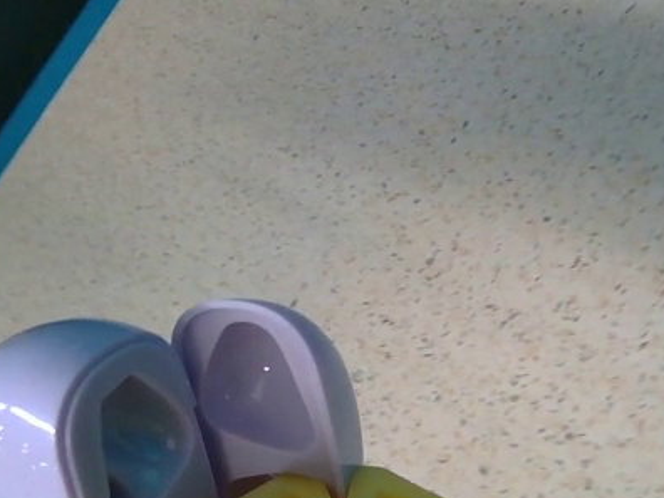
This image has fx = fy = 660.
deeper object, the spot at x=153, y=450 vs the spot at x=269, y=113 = The spot at x=269, y=113
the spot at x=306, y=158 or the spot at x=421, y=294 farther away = The spot at x=306, y=158
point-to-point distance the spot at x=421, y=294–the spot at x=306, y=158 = 133mm
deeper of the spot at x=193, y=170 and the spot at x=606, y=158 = The spot at x=193, y=170
